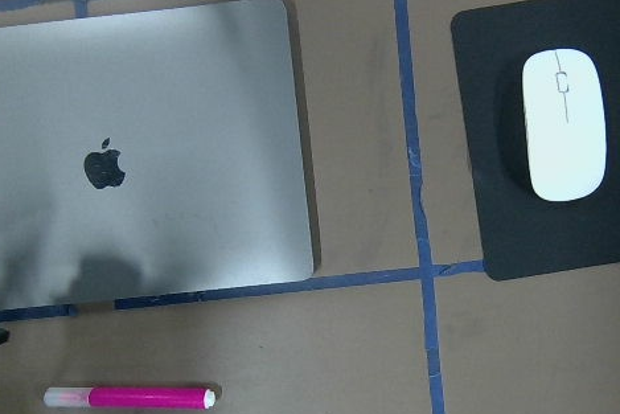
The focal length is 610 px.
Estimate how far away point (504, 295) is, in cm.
49.0
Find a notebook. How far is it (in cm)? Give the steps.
Location: (123, 154)
Edge pixels: (101, 18), (130, 297)
Apparent size = sqrt((130 - 101)**2 + (297 - 18)**2) = 281 px
Physical size ~ 21.3 cm
Distance from the camera = focal length * physical size / apparent size = 610 * 21.3 / 281 = 46.2 cm
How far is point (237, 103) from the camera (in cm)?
47.1
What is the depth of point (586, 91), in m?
0.452
